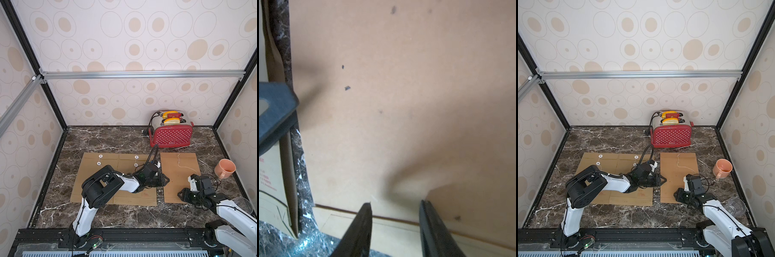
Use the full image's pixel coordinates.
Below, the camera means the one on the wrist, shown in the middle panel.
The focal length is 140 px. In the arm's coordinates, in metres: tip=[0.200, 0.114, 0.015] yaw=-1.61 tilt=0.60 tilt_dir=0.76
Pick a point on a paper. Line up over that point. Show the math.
Paper: at (436, 100)
Spot straight below the gripper: (401, 204)
Gap right in the picture ≈ 0.022 m
Gap up in the picture ≈ 0.066 m
Picture right, in the arm's axes = (cos(yaw), sin(yaw)) = (cos(-1.61), sin(-1.61)) = (-0.039, -0.999)
Picture up, in the arm's axes = (-sin(yaw), cos(yaw)) = (0.999, -0.039)
Move = gap right × picture right + gap up × picture up = 0.022 × (-0.039, -0.999) + 0.066 × (0.999, -0.039) = (0.065, -0.025) m
New position = tip + move = (0.200, 0.114) + (0.065, -0.025) = (0.265, 0.089) m
Length of the move = √(0.065² + (-0.025)²) = 0.070 m
Lined up to begin with (within 0.02 m)? 0.070 ≥ 0.02, so no
